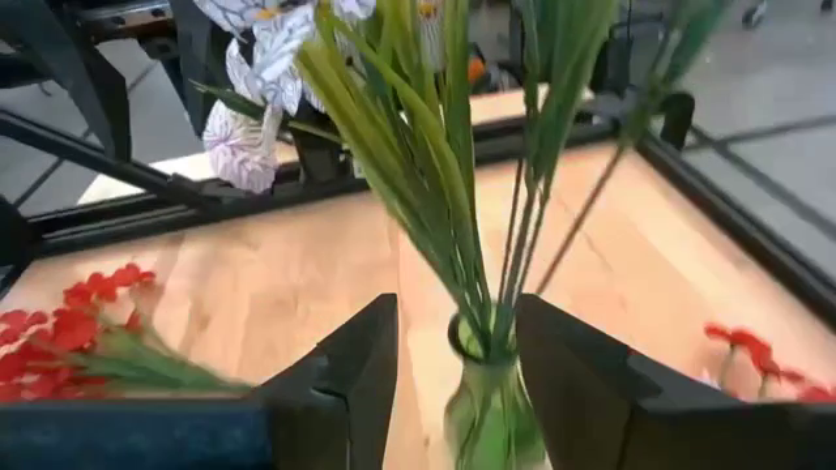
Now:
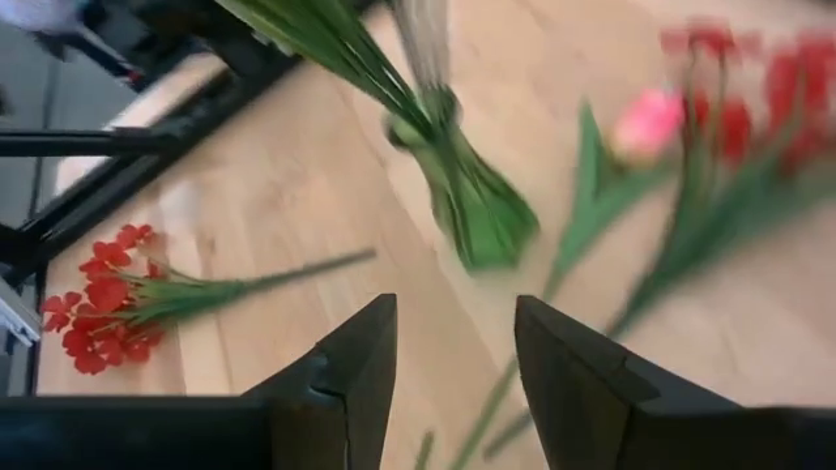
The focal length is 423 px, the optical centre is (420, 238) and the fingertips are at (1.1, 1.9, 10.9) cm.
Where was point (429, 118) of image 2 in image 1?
[492, 332]
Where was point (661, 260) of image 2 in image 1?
out of view
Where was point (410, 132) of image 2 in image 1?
[472, 340]
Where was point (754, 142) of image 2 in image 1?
out of view
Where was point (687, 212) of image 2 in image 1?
out of view
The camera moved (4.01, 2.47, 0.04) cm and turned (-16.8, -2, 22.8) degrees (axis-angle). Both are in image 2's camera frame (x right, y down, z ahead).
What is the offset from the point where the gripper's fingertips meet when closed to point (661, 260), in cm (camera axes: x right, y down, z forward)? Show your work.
Match in image 1: out of view, so can't triangulate
Depth by eye: about 24.3 cm
Right of the camera: about 14.0 cm
Down from the camera: about 1.3 cm
From the fingertips = (right, down, depth) - fingertips = (14.0, 1.3, 24.3) - (1.1, 1.9, 10.9) = (12.9, -0.6, 13.4) cm
Between the fingers? no
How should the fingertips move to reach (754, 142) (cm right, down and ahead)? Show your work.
Match in image 1: out of view, so can't triangulate
Depth by eye: about 23.5 cm
Right of the camera: about 18.8 cm
Down from the camera: about -5.4 cm
From the fingertips = (right, down, depth) - fingertips = (18.8, -5.4, 23.5) - (1.1, 1.9, 10.9) = (17.7, -7.3, 12.6) cm
Between the fingers? no
